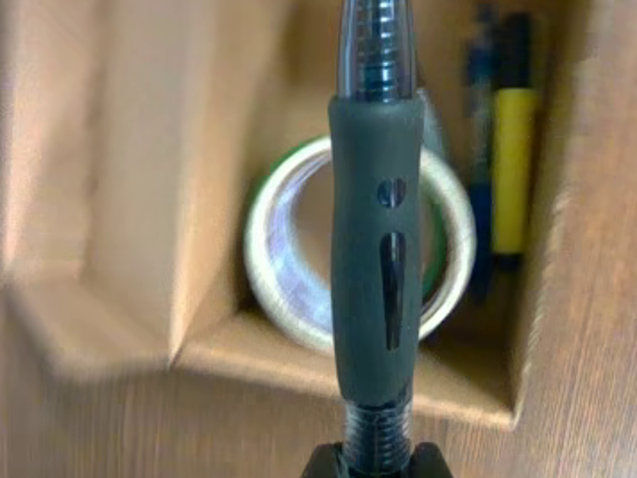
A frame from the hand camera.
Q: What's the depth to point 306,341, in cm?
A: 25 centimeters
Q: Measure the straight-line distance from point 13,231 to point 201,108. [cm]
A: 16 centimeters
Q: Checking: how far is point 13,231 from my camera right now, in cm?
A: 32 centimeters
Q: Estimate the distance between the camera and point 201,108. [cm]
A: 22 centimeters
Q: Which one's nearer, point 65,473 or point 247,111?
A: point 247,111
Q: Could you work out the distance between point 247,111 and point 306,341, in cm?
A: 11 centimeters
Q: How far off is point 432,20 from whoever took this picture, in cm?
A: 29 centimeters
